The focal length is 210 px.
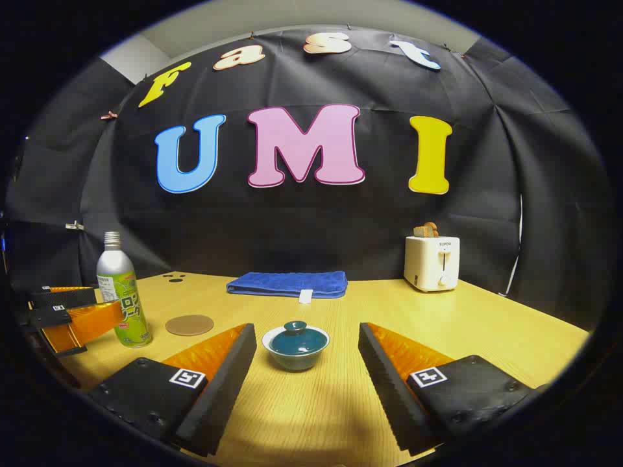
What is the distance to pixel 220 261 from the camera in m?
0.748

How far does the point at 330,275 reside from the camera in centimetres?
69.9

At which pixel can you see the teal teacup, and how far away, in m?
(296, 345), 0.201 m

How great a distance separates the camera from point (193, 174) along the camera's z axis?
2.127 feet

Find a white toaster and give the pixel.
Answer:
[433,263]

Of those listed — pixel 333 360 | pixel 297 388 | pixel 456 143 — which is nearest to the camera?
pixel 297 388

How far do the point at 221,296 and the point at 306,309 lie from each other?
0.852 feet

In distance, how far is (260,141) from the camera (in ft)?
2.071

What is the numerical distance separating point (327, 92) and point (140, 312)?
2.790ft

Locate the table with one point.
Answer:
[475,324]

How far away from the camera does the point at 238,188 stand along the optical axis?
2.223 feet

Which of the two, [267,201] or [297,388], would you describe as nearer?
[297,388]

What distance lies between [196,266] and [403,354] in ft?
2.803

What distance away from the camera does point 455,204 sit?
1.977ft

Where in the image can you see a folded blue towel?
(287, 284)

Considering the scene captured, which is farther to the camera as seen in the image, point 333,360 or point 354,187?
point 354,187

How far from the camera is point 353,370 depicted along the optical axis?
209 millimetres

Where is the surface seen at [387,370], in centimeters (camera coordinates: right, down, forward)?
(3.8, 7.5, 7.6)

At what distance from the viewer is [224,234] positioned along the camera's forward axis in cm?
72.2

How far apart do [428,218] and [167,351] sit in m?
0.814

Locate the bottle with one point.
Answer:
(122, 299)

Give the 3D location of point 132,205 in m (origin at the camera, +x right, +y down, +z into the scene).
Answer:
(-0.833, -0.159, 0.696)
